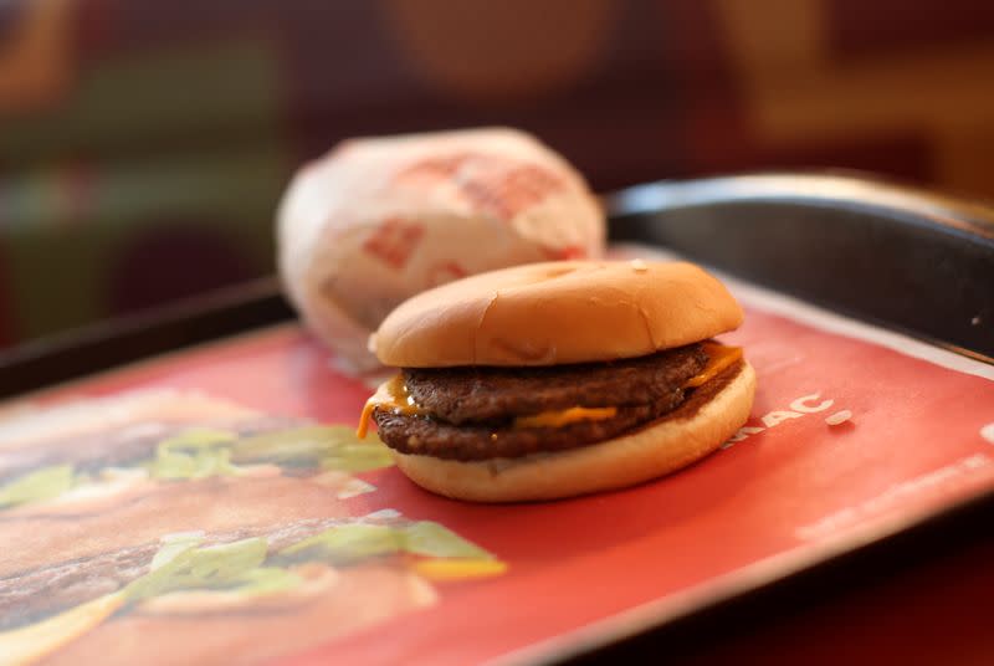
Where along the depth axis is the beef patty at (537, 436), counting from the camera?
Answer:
Around 396 mm.
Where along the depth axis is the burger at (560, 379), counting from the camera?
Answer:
Around 404 mm.
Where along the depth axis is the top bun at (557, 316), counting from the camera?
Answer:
Around 404 mm.
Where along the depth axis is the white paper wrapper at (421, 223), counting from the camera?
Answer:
Around 527 mm.
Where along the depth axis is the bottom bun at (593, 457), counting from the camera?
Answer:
Around 397 mm.
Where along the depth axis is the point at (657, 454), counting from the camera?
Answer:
Around 403 mm.
